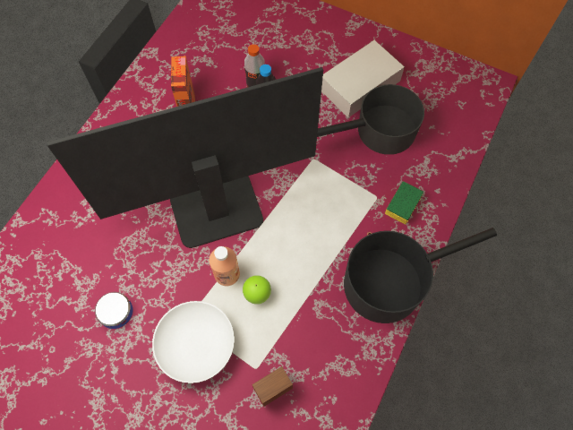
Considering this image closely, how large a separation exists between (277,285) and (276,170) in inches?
12.88

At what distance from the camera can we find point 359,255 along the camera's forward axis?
1457 millimetres

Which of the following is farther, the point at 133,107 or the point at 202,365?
the point at 133,107

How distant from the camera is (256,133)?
1239mm

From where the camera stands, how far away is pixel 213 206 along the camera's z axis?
1421 mm

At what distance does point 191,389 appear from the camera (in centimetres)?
132.6

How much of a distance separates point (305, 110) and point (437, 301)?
1.42 metres

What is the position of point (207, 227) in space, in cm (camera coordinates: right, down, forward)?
(-20.6, 3.4, 148.2)

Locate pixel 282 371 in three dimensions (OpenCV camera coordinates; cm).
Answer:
(-0.9, 34.9, 127.6)

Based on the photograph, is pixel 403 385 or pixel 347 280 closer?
pixel 347 280

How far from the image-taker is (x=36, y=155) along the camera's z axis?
8.730 ft

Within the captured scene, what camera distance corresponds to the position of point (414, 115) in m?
1.61

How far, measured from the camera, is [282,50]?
5.697ft

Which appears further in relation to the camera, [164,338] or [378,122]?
[378,122]

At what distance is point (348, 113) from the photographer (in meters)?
1.62

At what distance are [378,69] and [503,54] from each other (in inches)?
14.67

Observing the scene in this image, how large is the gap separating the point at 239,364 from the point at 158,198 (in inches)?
17.18

